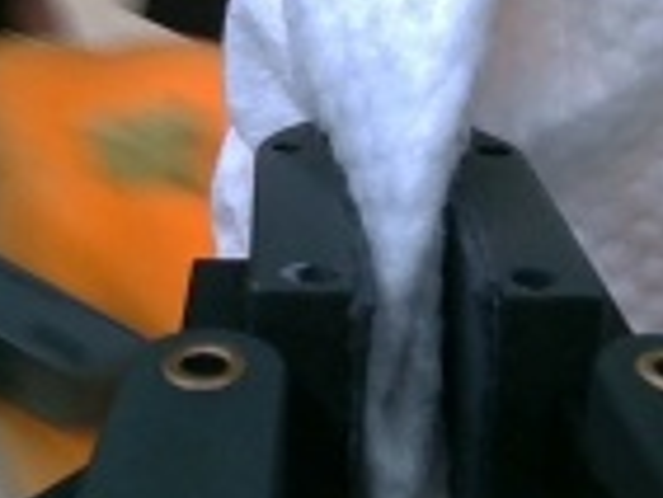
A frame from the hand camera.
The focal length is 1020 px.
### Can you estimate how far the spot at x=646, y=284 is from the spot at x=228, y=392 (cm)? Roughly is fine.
7

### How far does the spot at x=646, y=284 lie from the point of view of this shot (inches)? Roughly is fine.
5

